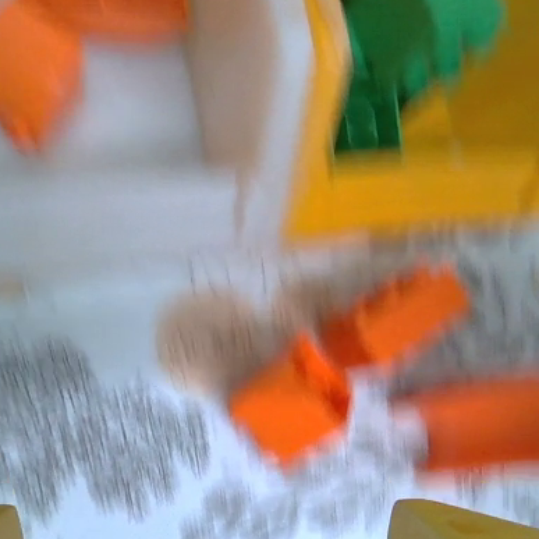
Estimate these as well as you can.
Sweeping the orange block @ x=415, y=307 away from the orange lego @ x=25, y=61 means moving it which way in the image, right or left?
Right

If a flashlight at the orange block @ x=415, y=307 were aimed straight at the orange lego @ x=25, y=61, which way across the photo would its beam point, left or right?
Left

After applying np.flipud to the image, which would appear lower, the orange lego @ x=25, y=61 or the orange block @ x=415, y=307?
The orange lego

